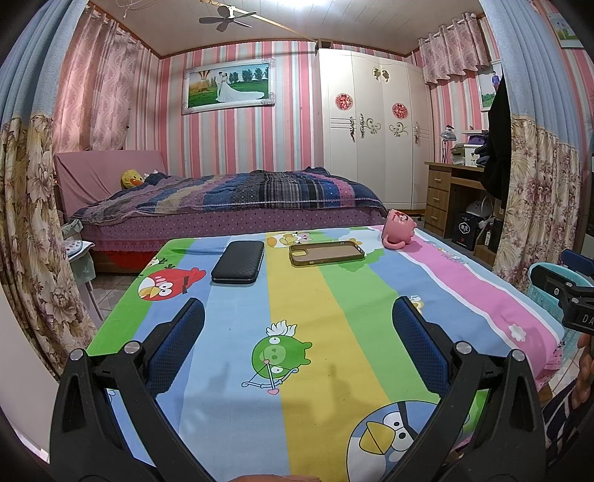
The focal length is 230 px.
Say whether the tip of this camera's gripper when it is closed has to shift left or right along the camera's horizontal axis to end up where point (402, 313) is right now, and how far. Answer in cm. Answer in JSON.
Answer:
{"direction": "right", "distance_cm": 5.0}

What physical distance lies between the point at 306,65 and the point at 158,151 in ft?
8.19

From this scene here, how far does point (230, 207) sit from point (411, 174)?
2.46 metres

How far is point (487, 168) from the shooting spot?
121.9cm

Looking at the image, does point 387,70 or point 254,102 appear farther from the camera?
point 254,102

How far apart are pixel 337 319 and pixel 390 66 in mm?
3246

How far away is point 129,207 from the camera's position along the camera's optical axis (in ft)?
3.92

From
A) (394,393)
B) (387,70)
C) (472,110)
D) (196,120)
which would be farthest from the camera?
(196,120)

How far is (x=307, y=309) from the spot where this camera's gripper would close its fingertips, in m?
0.19

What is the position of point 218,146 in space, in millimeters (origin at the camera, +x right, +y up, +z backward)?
(-1103, 1252, -2910)

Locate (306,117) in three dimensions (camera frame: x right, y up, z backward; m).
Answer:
(0.126, 1.662, -2.911)

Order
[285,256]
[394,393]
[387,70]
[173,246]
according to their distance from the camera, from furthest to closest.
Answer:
[387,70] → [173,246] → [285,256] → [394,393]

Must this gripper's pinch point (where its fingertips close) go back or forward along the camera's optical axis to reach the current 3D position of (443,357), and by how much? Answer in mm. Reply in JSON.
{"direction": "back", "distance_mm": 72}

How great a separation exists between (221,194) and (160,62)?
10.405 ft

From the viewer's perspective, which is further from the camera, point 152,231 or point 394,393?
point 152,231

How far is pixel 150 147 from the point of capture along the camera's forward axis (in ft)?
8.63

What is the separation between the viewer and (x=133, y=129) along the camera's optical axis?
82.89 inches

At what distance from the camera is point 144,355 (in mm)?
59

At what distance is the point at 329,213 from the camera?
1243 mm

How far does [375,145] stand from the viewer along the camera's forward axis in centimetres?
252.0

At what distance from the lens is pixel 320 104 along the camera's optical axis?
7.908ft

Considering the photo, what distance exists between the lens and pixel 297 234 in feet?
1.89

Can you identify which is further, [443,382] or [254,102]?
[254,102]

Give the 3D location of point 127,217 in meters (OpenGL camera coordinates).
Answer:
(-1.057, 0.114, -1.141)

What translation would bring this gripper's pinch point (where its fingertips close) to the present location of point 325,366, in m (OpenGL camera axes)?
(0.029, -0.101, -0.080)

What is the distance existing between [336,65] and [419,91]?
1.20m

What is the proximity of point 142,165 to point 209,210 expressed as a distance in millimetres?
1969
